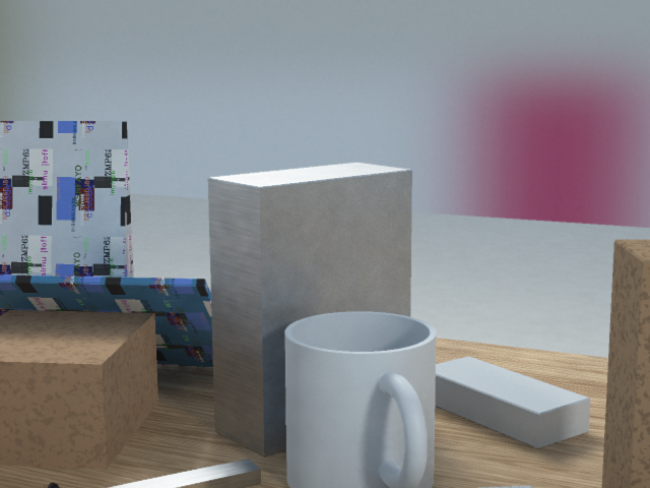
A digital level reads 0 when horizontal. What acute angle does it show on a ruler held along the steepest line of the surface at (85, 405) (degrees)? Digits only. 90
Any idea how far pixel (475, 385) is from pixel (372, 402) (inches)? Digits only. 5.5
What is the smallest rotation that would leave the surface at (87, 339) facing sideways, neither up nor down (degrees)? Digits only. 90
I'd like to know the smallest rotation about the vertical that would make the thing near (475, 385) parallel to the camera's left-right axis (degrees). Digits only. 54
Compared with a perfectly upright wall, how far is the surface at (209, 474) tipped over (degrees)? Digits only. 89
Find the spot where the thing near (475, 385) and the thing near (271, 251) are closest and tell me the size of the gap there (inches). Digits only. 0.7
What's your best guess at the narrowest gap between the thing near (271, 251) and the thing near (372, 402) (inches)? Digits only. 0.5
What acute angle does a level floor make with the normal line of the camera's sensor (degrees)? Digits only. 11
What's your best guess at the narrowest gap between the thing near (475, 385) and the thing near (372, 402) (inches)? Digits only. 2.4
